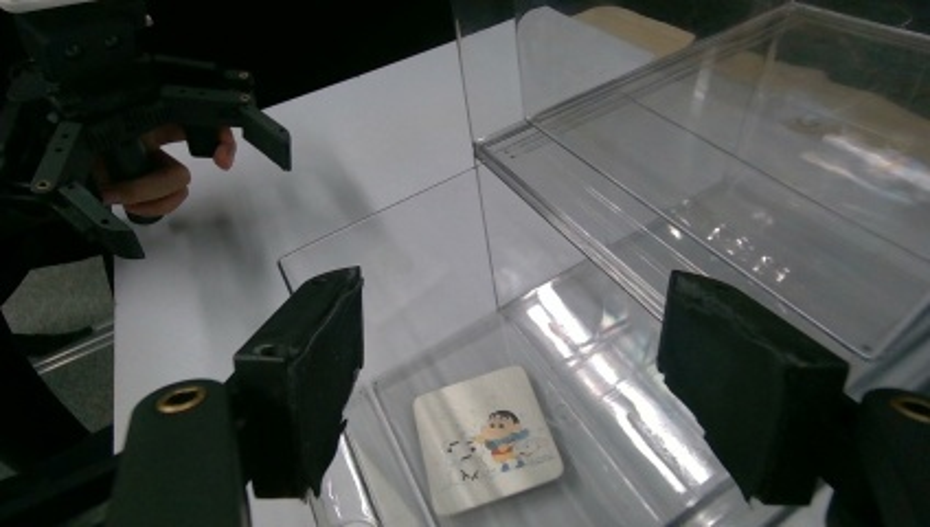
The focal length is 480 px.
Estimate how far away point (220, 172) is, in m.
0.427
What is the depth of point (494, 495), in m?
0.208
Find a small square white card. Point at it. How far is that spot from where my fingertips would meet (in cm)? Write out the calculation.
Where the fingertips would meet: pixel (501, 291), depth ≈ 11.2 cm
Small square white card: pixel (490, 453), depth ≈ 21.9 cm
Forward = object depth − fingertip depth = 21.9 − 11.2 = 10.7 cm
Right of the fingertips ≈ 0.3 cm
Down from the fingertips ≈ 8.1 cm
Straight-line distance = √(forward² + right² + down²) = √(10.7² + 0.3² + 8.1²) = 13.4 cm
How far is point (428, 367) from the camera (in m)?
0.260
